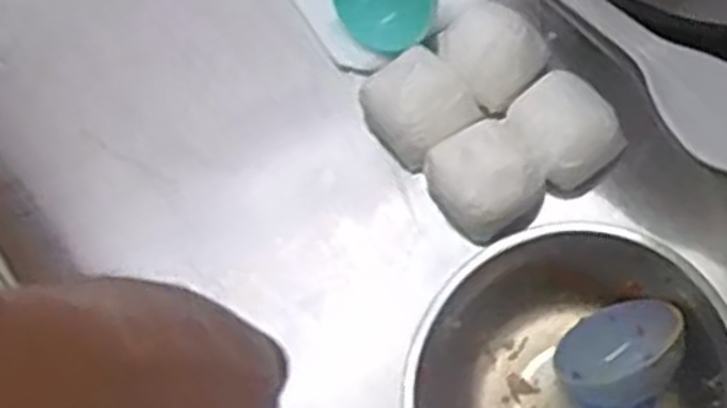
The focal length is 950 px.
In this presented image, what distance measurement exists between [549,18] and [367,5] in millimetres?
169

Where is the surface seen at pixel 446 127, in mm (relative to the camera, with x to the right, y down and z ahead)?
(69, -64, 786)

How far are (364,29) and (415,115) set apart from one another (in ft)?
0.387

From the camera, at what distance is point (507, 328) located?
0.729 meters

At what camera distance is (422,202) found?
2.605 ft

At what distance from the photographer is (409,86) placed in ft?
2.569

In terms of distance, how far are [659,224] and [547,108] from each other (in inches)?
5.23

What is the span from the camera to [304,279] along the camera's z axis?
801 mm

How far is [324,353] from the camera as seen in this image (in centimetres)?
78.1

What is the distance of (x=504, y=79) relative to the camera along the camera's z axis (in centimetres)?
77.6

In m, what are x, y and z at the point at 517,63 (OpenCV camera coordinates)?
(0.127, -0.116, 0.769)

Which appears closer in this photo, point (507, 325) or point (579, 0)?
point (507, 325)

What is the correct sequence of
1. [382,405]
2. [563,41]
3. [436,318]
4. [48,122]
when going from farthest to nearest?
[48,122] > [563,41] > [382,405] > [436,318]

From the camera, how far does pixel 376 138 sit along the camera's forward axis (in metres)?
0.817

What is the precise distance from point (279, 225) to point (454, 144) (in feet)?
0.579

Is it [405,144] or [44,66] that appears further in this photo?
[44,66]

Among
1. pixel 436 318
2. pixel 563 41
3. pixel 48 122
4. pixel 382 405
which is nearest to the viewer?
pixel 436 318

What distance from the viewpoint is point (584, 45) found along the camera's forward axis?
0.838 metres

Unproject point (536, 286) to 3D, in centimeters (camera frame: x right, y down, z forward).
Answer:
(13.0, 6.3, 71.0)

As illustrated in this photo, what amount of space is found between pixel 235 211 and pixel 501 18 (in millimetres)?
293

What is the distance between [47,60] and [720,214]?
673 millimetres

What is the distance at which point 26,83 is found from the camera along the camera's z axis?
38.90 inches
